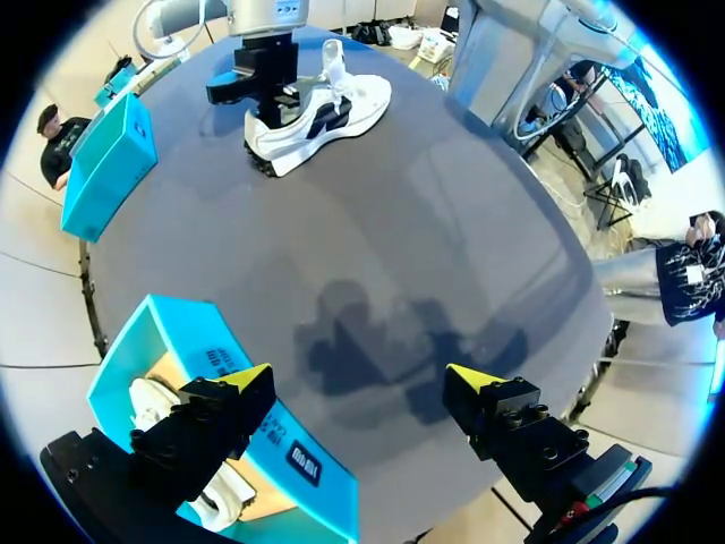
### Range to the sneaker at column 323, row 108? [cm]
29.6cm from the camera.

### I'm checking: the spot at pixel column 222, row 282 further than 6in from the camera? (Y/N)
Y

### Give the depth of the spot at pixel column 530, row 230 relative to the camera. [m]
0.359m from the camera.

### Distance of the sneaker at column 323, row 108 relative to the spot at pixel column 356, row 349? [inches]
I get 14.2in.

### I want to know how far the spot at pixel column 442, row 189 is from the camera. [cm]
Depth: 36.4cm.

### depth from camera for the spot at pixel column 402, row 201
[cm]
Roughly 35.9cm from the viewpoint.

